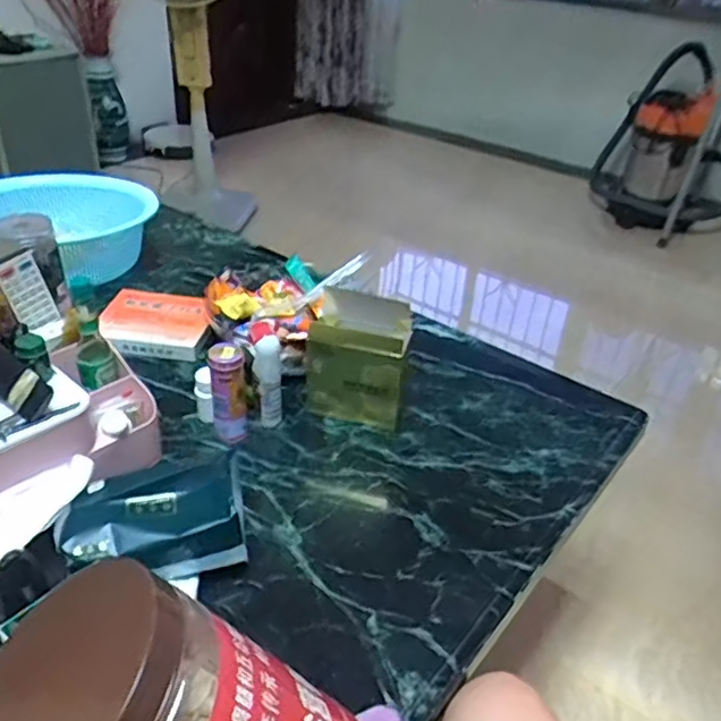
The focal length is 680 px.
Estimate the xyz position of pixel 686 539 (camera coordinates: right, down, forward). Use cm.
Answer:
(74.7, 40.9, 156.0)

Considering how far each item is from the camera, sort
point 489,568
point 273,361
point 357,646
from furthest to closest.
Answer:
point 273,361 > point 489,568 > point 357,646

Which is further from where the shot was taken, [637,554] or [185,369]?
[637,554]

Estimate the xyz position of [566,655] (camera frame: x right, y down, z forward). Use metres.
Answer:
(0.341, 0.490, 1.129)

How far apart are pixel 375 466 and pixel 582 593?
662 mm

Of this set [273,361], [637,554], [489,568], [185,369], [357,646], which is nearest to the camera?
[357,646]

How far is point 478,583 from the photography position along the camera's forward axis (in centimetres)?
65.7

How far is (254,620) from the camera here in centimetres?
62.0

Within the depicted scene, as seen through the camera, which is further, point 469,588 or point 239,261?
point 239,261

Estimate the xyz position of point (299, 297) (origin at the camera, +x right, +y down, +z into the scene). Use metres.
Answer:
(-0.089, -0.093, 1.003)

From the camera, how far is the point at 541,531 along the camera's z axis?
72.1 centimetres

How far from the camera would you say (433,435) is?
839mm

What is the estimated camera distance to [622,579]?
49.85 inches

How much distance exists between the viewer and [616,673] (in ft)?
3.665

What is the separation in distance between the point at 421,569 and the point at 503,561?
0.282 feet

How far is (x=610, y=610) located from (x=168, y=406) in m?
0.854

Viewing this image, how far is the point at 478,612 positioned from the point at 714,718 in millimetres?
721

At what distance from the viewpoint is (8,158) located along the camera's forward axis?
2.526 metres

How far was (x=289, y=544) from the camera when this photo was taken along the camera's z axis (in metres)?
0.683

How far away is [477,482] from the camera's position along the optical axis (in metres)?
0.774

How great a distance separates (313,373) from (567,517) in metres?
0.331

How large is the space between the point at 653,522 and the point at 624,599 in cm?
39.4
